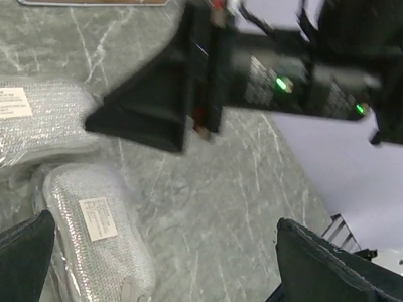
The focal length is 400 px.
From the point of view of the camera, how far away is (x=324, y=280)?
0.093 meters

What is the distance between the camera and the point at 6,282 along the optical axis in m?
0.108

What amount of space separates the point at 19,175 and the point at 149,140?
6.35 inches

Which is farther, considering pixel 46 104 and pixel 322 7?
pixel 46 104

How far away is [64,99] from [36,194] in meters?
0.109

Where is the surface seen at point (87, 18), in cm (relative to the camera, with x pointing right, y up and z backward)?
(-16.7, 19.3, -57.9)

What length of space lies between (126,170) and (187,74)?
265 millimetres

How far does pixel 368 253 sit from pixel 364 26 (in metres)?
0.388

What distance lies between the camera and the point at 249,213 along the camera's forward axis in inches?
24.95

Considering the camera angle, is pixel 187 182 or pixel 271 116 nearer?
pixel 187 182

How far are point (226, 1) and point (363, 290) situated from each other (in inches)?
8.29

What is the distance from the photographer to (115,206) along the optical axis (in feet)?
1.271

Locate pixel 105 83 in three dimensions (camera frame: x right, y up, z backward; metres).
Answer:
(-0.133, 0.092, -0.544)

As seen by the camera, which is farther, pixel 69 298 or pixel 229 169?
pixel 229 169

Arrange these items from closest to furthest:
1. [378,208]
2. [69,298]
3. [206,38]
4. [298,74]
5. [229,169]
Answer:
[206,38], [298,74], [69,298], [229,169], [378,208]

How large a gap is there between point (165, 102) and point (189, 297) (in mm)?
292

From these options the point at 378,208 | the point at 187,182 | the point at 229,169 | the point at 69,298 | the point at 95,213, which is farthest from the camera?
the point at 378,208

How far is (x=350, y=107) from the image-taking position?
280 millimetres

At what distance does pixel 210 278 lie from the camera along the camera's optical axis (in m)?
0.510

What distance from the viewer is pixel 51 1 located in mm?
536

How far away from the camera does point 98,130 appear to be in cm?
28.2

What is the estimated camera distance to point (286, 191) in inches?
29.36

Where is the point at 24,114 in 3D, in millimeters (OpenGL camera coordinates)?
(-166, 35, -364)
